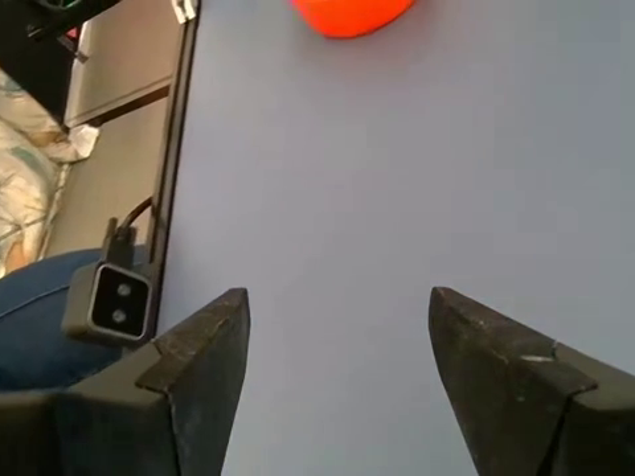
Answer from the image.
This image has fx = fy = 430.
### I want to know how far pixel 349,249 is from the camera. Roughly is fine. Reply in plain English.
Along the camera's viewing axis, pixel 349,249 is 257 mm out.

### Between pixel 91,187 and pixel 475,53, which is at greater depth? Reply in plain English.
Between pixel 91,187 and pixel 475,53, the more distant from the lens is pixel 91,187.

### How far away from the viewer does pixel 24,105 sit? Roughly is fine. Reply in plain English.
Pixel 24,105 lies at roughly 1695 mm from the camera.

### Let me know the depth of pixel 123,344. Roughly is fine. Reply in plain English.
The distance between the lens and pixel 123,344 is 268 mm.

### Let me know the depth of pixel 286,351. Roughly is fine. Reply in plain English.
Pixel 286,351 lies at roughly 248 mm from the camera.

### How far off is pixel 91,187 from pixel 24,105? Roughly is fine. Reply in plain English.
The Euclidean distance from pixel 24,105 to pixel 91,187 measures 420 mm.

